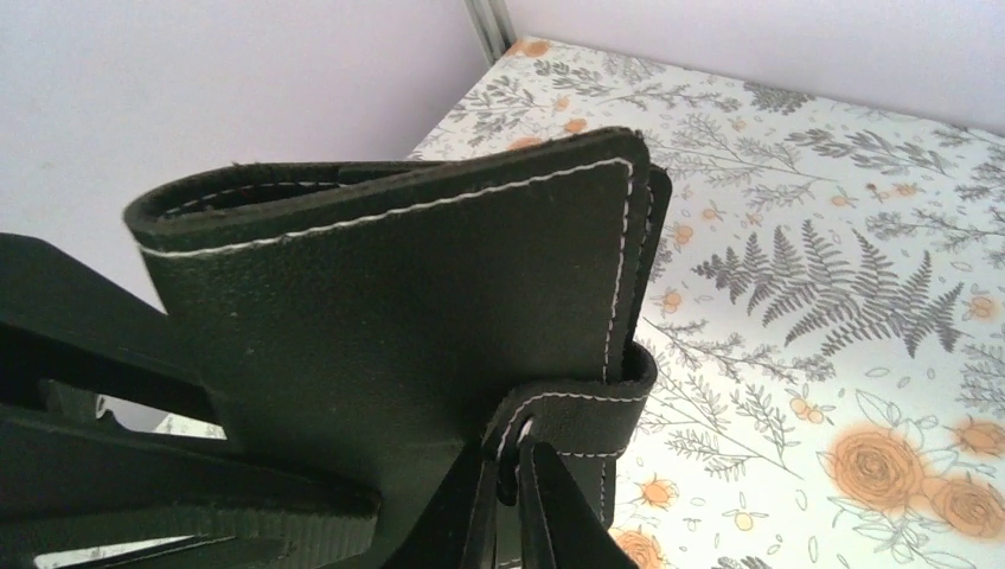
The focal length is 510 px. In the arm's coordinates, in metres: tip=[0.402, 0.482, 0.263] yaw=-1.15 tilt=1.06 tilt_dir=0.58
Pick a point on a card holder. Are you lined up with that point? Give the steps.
Card holder: at (392, 308)
Going straight down, the gripper lands at: (514, 470)
Error right in the picture: about -0.004 m
Error up in the picture: about 0.011 m
Picture right, in the arm's axes = (cos(yaw), sin(yaw)) = (cos(-1.15), sin(-1.15)) = (0.408, -0.913)
Picture up, in the arm's axes = (-sin(yaw), cos(yaw)) = (0.913, 0.408)
Move = error right * picture right + error up * picture up = -0.004 * (0.408, -0.913) + 0.011 * (0.913, 0.408) = (0.008, 0.008) m
Target = tip + move = (0.402, 0.482) + (0.008, 0.008) = (0.410, 0.490) m
Length of the move = sqrt(0.008^2 + 0.008^2) = 0.011 m
Lined up (within 0.02 m)? 0.011 < 0.02, so yes
